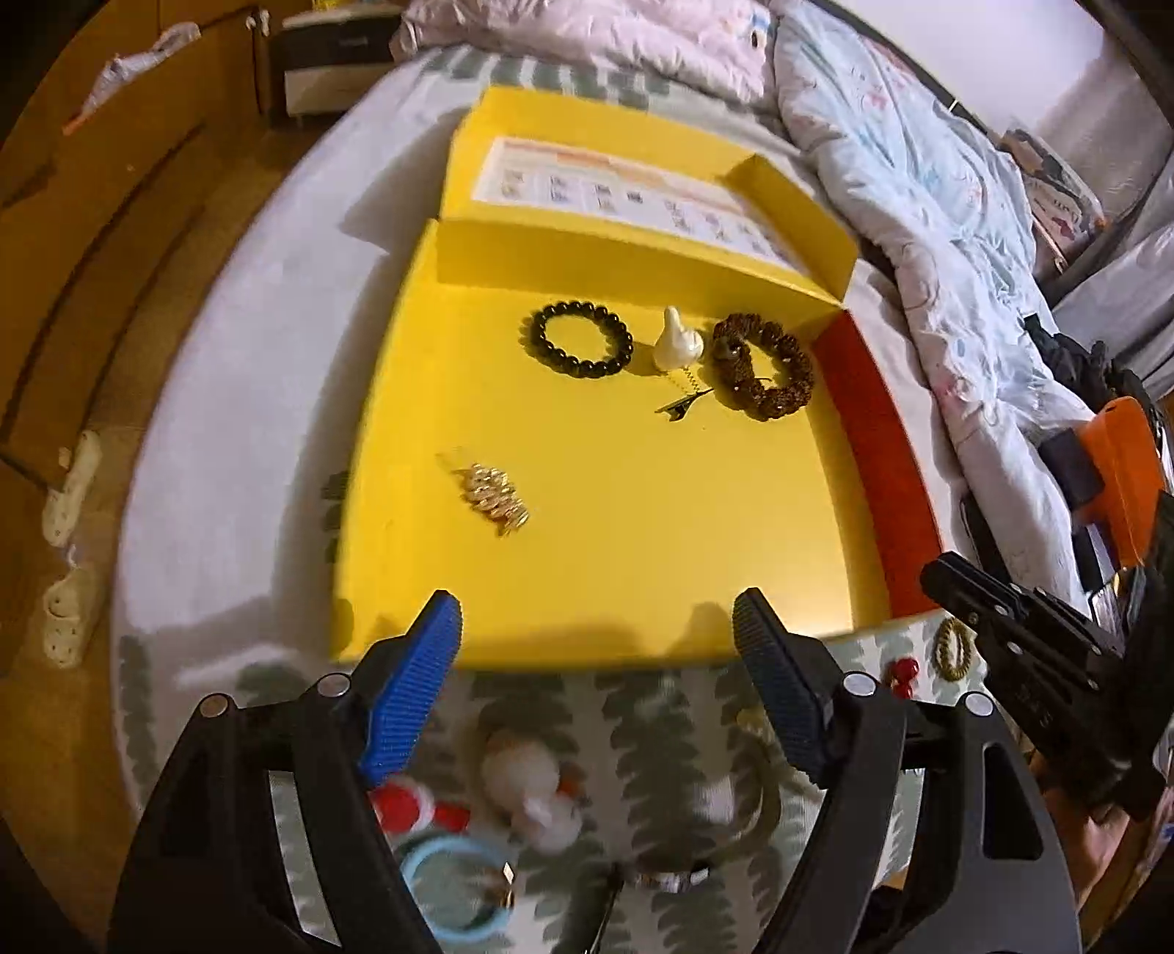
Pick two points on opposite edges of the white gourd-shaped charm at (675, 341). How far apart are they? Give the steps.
Real size ≈ 2.9 cm
Edges: (659, 337), (703, 350)
Size in the image = √((703 − 659)² + (350 − 337)²) = 46 px
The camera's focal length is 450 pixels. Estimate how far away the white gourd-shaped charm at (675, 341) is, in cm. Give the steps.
Distance = focal length × real size ÷ size in the image = 450 × 2.9 ÷ 46 = 28.4 cm
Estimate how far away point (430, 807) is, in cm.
15.9
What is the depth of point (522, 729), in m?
0.197
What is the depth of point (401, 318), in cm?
20.4
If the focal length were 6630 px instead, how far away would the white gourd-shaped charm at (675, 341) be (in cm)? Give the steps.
Distance = focal length × real size ÷ size in the image = 6630 × 2.9 ÷ 46 = 418.0 cm
